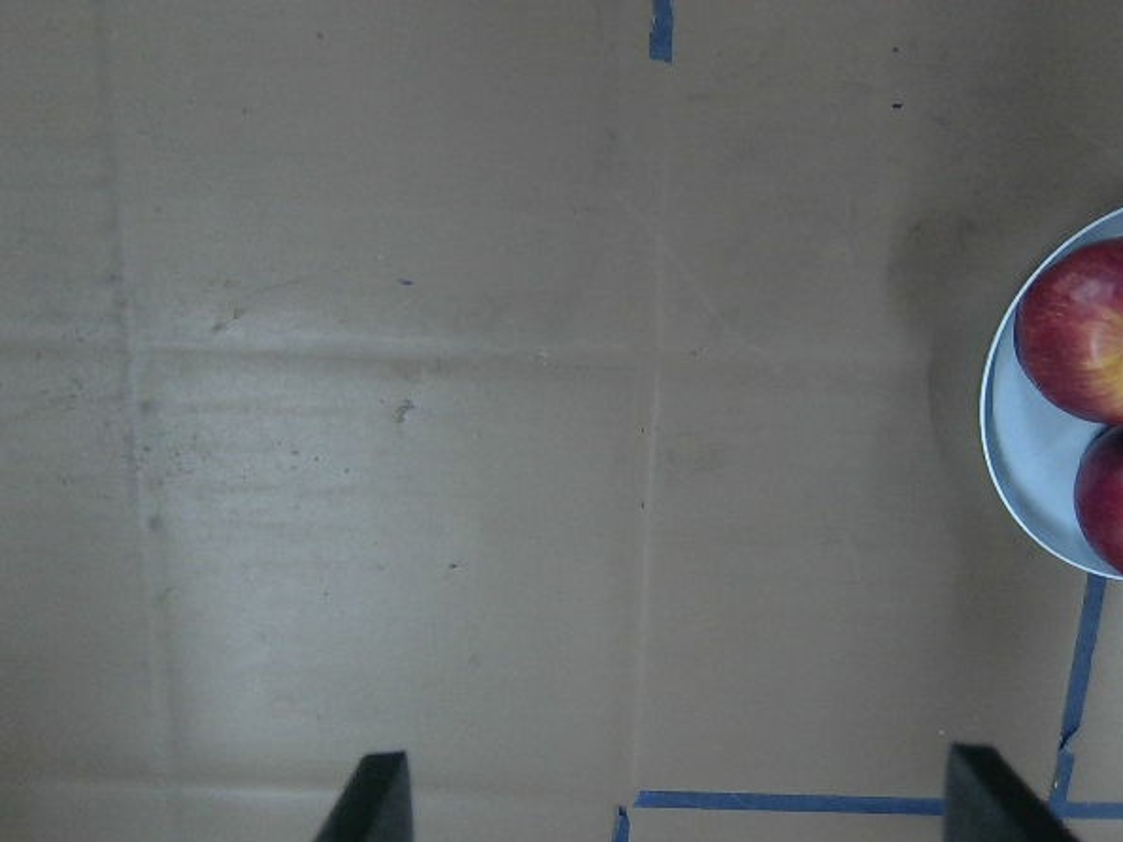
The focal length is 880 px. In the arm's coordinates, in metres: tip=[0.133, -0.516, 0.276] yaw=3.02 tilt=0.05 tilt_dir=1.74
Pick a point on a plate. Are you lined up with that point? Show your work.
Plate: at (1033, 444)
Where the gripper would land: (628, 487)
Error right in the image ≈ 0.196 m
Error up in the image ≈ 0.018 m
Image right, in the arm's axes = (cos(yaw), sin(yaw)) = (cos(3.02), sin(3.02)) = (-0.993, 0.121)
Image up, in the arm's axes = (-sin(yaw), cos(yaw)) = (-0.121, -0.993)
Move = error right * image right + error up * image up = 0.196 * (-0.993, 0.121) + 0.018 * (-0.121, -0.993) = (-0.197, 0.006) m
Goal = tip + move = (0.133, -0.516) + (-0.197, 0.006) = (-0.064, -0.510) m
Distance to move = sqrt((-0.197)^2 + 0.006^2) = 0.197 m
Lined up (within 0.02 m)? 0.197 >= 0.02, so no
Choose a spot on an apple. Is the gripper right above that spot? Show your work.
Apple: at (1114, 319)
Where the gripper would land: (628, 487)
Error right in the image ≈ 0.194 m
Error up in the image ≈ 0.078 m
Image right, in the arm's axes = (cos(yaw), sin(yaw)) = (cos(3.02), sin(3.02)) = (-0.993, 0.121)
Image up, in the arm's axes = (-sin(yaw), cos(yaw)) = (-0.121, -0.993)
Move = error right * image right + error up * image up = 0.194 * (-0.993, 0.121) + 0.078 * (-0.121, -0.993) = (-0.202, -0.054) m
Goal = tip + move = (0.133, -0.516) + (-0.202, -0.054) = (-0.069, -0.570) m
Distance to move = sqrt((-0.202)^2 + (-0.054)^2) = 0.209 m
Lined up (within 0.02 m)? 0.209 >= 0.02, so no
